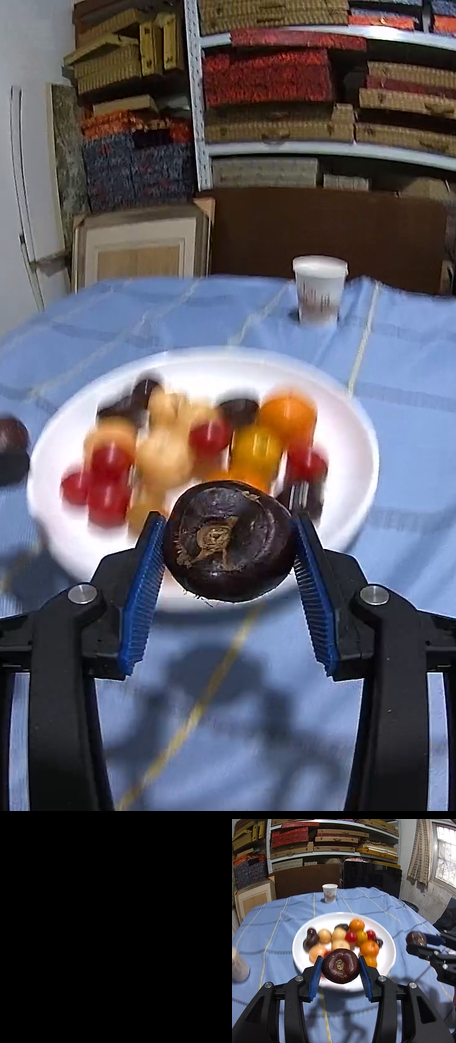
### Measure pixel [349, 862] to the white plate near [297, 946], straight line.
122.7 cm

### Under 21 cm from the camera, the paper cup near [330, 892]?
no

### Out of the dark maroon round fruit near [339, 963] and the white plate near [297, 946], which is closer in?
the dark maroon round fruit

